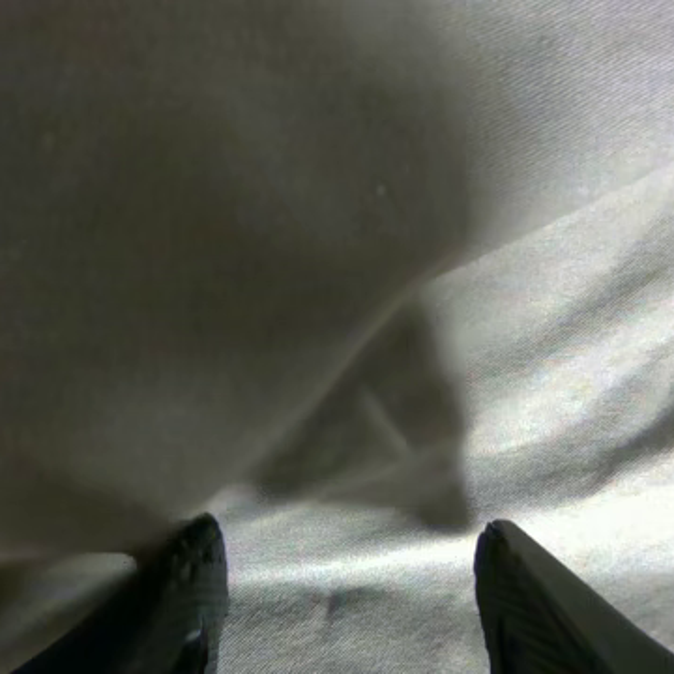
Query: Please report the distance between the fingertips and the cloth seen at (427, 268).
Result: The cloth is 47 mm away.
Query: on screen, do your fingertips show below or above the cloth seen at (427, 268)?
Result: The fingertips appear below the cloth seen at (427, 268) in the image.
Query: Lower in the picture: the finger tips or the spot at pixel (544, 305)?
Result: The finger tips are lower in the picture.
